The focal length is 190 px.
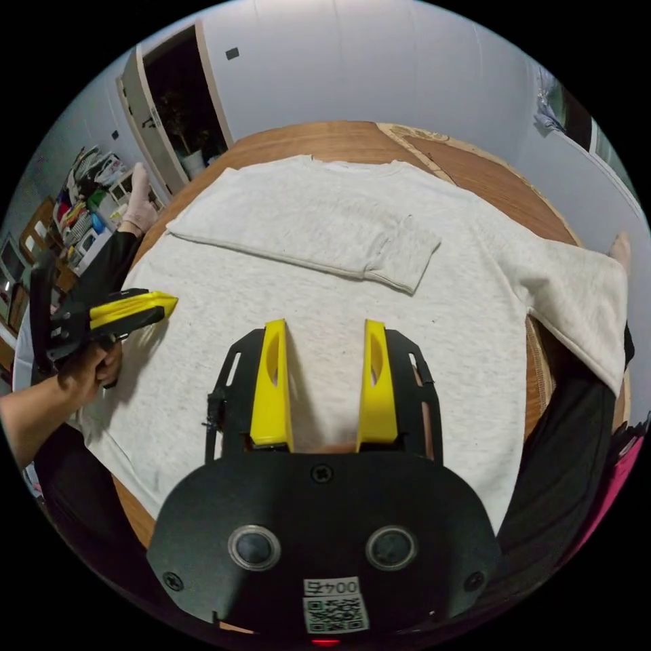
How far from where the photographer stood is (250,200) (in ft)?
1.09

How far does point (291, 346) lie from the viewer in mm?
201

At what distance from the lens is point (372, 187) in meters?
0.32

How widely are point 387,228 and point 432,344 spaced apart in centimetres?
17.8

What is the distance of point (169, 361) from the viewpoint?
0.670 ft

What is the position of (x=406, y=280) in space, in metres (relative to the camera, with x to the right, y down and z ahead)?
(0.099, -0.060, 0.210)

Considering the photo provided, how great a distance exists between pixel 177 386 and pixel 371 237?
0.33 meters

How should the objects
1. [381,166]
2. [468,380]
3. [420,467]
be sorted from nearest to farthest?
1. [420,467]
2. [468,380]
3. [381,166]

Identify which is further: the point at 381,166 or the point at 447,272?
the point at 381,166

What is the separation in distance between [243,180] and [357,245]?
16.03 inches

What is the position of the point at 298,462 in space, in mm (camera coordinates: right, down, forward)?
(-8, 40, 49)

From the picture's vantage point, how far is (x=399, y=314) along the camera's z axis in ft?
0.67

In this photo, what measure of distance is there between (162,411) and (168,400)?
1.9cm

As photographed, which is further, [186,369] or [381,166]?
[381,166]

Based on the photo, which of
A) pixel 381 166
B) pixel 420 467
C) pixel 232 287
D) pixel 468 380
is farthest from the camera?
pixel 381 166

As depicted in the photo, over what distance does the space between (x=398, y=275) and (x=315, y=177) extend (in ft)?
1.13

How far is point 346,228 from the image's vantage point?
25.9 cm

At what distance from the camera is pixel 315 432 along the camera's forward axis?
6.47 inches

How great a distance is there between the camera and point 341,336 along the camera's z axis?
0.20 metres

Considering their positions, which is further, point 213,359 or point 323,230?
point 323,230

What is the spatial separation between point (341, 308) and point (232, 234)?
0.24m

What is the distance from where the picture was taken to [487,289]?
0.20m

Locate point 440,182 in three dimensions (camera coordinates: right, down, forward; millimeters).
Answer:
(271, -344, 307)
